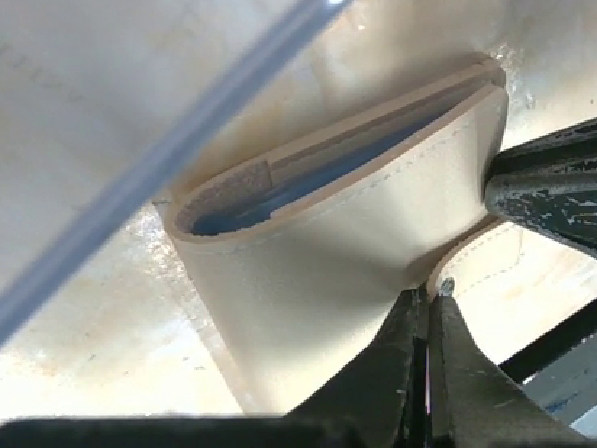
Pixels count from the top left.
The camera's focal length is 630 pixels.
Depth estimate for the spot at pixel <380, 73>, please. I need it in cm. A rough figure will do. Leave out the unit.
12
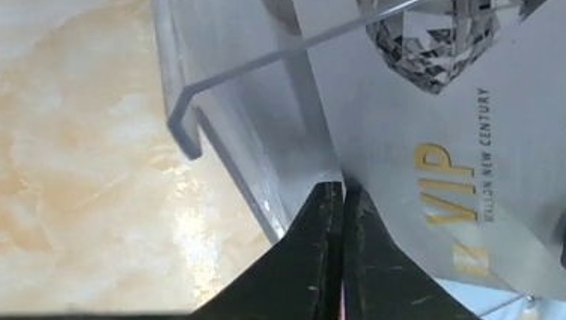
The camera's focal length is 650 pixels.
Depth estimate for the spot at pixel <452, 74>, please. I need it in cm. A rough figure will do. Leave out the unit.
11
